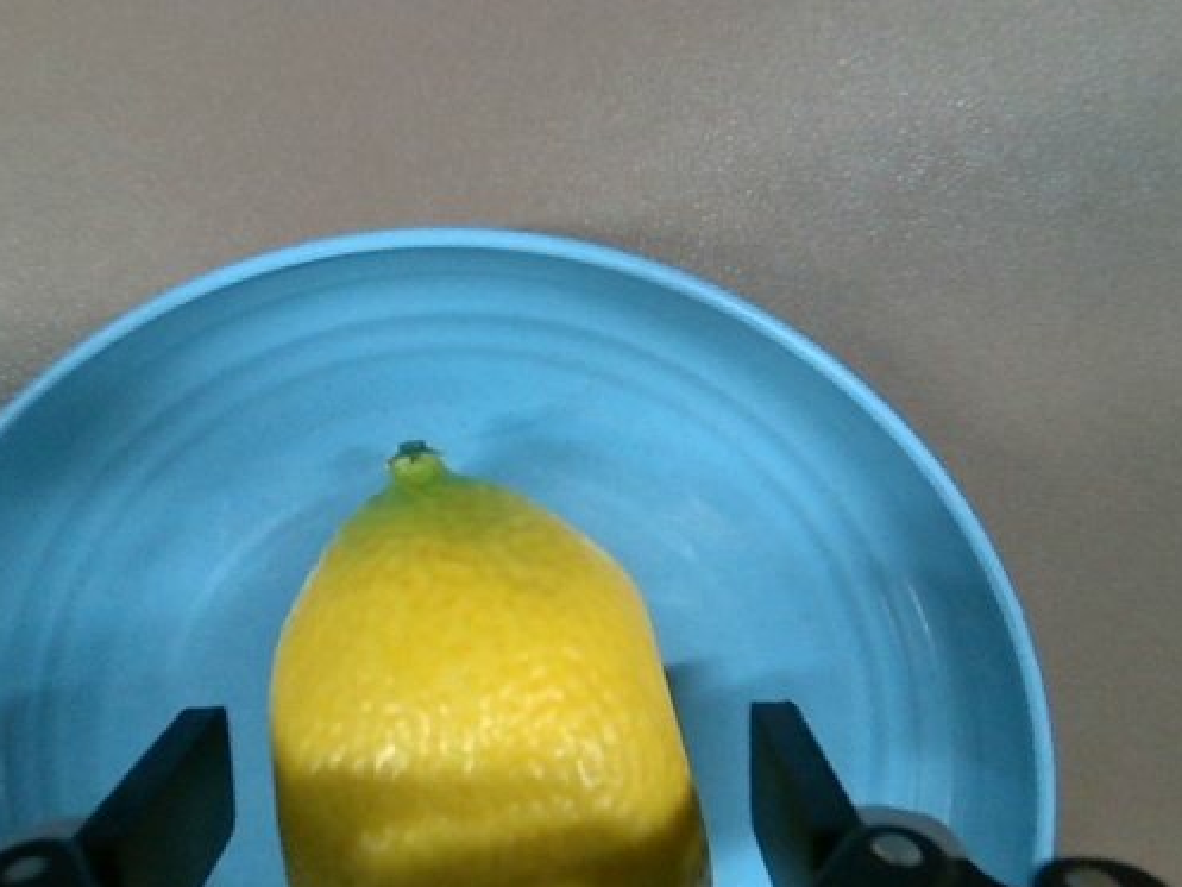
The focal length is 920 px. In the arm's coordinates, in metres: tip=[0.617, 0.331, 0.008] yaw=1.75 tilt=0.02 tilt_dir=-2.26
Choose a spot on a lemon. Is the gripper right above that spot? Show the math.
Lemon: pixel (491, 728)
Where the gripper would land: (494, 703)
Error right in the image ≈ 0.004 m
Error up in the image ≈ 0.025 m, ignoring height (the point only appears below the landing spot because of the viewpoint)
Image right, in the arm's axes = (cos(yaw), sin(yaw)) = (cos(1.75), sin(1.75)) = (-0.178, 0.984)
Image up, in the arm's axes = (-sin(yaw), cos(yaw)) = (-0.984, -0.178)
Move = error right × image right + error up × image up = 0.004 × (-0.178, 0.984) + 0.025 × (-0.984, -0.178) = (-0.025, -0.001) m
Goal = tip + move = (0.617, 0.331) + (-0.025, -0.001) = (0.592, 0.330) m
Distance to move = √((-0.025)² + (-0.001)²) = 0.025 m
Lined up (within 0.02 m)? 0.025 ≥ 0.02, so no
